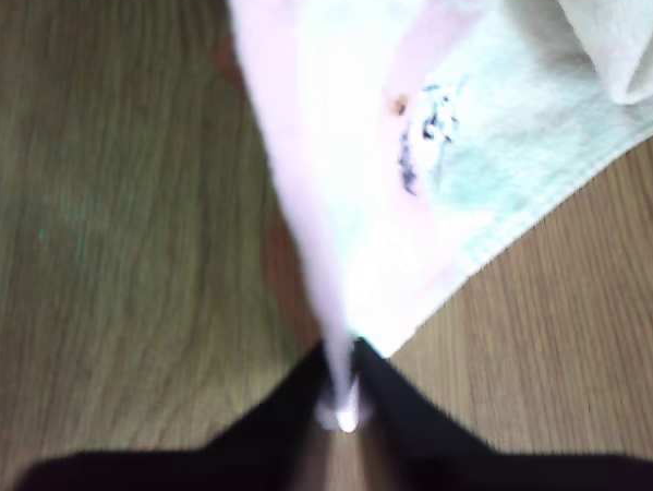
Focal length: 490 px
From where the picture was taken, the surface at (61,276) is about 12.4 cm away.
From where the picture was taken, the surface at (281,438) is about 8.2 cm away.
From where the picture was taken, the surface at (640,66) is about 16.7 cm away.
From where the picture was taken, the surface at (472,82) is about 17.0 cm away.
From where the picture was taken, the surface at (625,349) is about 17.2 cm away.
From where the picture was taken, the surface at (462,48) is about 17.2 cm away.
